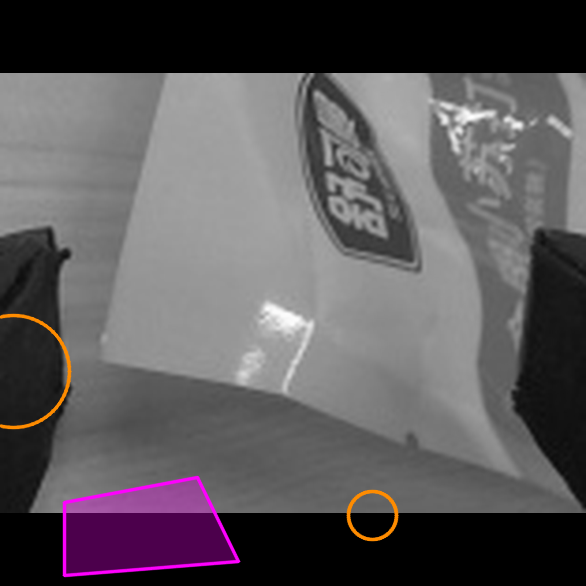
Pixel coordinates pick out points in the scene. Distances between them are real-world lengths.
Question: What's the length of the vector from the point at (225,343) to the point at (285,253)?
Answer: 17 mm

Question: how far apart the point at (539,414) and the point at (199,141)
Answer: 57 mm

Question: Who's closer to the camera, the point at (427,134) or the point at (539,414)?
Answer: The point at (539,414)

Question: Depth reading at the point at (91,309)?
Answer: 118 mm

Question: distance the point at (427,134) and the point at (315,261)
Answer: 59 mm

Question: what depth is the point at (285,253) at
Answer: 113 mm

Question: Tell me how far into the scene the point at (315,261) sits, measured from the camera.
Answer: 116 mm

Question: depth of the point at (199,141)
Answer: 114 mm

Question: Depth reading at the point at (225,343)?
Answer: 104 mm

